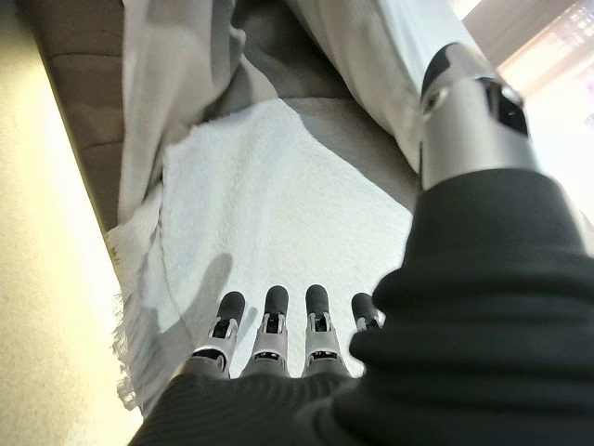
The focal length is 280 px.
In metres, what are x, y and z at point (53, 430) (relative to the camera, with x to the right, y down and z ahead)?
(-0.334, 0.293, 0.400)

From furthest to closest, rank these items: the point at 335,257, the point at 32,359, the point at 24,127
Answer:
the point at 24,127 → the point at 32,359 → the point at 335,257

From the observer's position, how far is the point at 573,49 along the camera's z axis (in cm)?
213.3

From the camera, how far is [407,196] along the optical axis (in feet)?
1.156

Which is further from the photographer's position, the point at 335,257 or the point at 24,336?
the point at 24,336

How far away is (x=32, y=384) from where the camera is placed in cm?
41.3

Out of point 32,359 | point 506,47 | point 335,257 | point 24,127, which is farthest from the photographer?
point 506,47

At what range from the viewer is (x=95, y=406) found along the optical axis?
43.6cm

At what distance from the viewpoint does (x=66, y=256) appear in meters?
0.510

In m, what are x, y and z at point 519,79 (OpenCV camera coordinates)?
(1.944, -1.220, 2.403)

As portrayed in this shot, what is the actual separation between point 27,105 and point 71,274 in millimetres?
384

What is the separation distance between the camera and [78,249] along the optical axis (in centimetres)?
52.4

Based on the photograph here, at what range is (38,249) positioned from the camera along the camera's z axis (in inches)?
19.47

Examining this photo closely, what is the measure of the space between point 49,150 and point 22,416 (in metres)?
0.468

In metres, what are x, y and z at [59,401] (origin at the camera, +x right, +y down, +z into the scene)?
(-0.337, 0.262, 0.418)

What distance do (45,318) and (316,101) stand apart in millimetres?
531

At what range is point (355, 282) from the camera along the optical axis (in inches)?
12.05

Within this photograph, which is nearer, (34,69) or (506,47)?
(34,69)

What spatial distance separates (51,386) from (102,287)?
6.22 inches

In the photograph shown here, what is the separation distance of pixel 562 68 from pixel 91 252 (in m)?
3.241

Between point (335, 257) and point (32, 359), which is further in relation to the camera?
point (32, 359)

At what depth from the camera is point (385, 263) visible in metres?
0.325

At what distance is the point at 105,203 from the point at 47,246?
0.622 ft
